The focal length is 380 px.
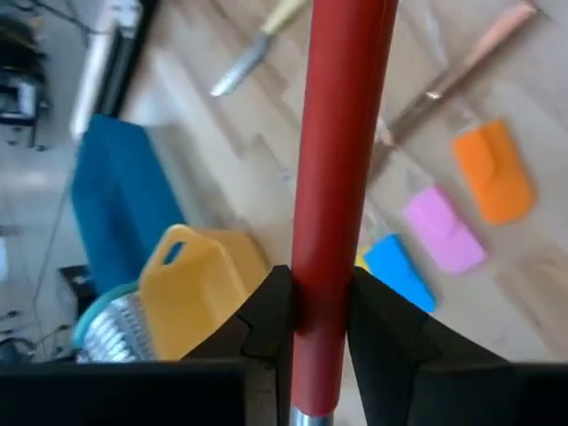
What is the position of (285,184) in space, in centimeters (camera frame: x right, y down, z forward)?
(0.2, -2.8, 36.8)

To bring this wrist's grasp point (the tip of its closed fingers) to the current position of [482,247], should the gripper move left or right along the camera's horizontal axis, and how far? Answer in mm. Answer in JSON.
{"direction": "right", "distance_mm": 115}

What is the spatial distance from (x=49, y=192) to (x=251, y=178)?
4.033 m

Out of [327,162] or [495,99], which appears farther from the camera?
[495,99]

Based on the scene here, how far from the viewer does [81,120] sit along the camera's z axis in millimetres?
747

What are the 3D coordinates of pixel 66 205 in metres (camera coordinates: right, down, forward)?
(-1.935, -0.068, 3.396)

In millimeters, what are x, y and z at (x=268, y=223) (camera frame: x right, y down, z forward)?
(-16, 10, 390)

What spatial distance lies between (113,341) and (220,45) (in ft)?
1.177

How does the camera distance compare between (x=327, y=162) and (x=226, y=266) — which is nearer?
(x=327, y=162)

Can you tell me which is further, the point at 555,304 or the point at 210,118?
the point at 210,118

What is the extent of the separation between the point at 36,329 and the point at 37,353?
1458 millimetres

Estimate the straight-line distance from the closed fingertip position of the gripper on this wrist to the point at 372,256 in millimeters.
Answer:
194

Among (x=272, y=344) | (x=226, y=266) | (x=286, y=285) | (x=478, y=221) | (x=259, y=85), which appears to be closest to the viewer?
(x=272, y=344)

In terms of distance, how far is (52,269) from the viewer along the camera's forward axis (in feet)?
12.603

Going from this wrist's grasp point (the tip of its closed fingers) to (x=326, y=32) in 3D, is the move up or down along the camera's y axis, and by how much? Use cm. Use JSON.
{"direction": "up", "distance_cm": 5.5}

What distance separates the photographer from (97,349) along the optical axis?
18.28 inches

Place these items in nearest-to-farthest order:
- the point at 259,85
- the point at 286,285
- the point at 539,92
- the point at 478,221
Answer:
the point at 286,285 < the point at 539,92 < the point at 478,221 < the point at 259,85

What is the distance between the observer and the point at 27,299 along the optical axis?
15.165 feet

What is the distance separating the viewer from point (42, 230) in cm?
402.7

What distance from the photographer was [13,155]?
4595 mm

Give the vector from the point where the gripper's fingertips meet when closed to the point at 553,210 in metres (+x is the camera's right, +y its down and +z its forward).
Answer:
(0.143, -0.022, 0.107)

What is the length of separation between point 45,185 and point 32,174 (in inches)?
18.90

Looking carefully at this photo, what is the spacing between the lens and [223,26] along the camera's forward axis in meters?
0.422

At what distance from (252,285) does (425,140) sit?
0.636ft

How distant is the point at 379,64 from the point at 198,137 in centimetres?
42.0

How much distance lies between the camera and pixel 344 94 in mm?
77

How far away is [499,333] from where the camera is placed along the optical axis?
0.240 metres
